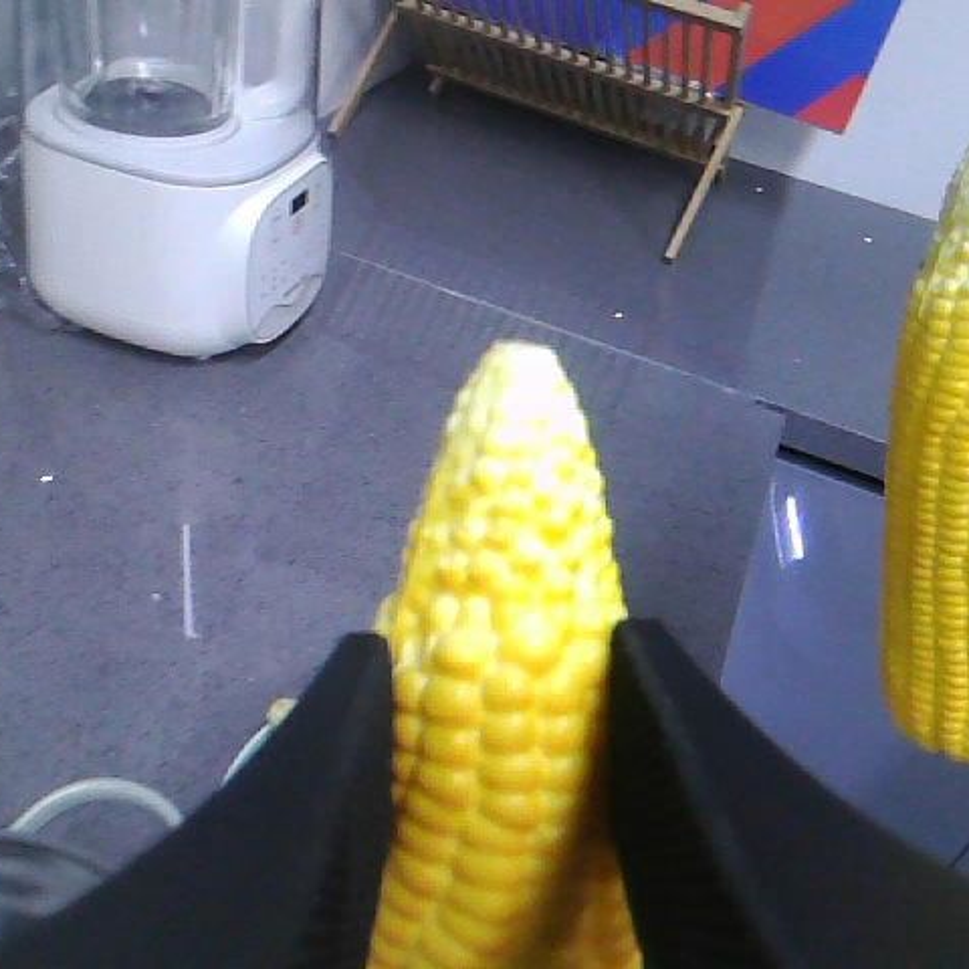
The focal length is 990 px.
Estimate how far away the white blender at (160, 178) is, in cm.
71.4
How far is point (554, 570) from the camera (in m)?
0.113
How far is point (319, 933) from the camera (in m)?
0.071
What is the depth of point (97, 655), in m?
0.543
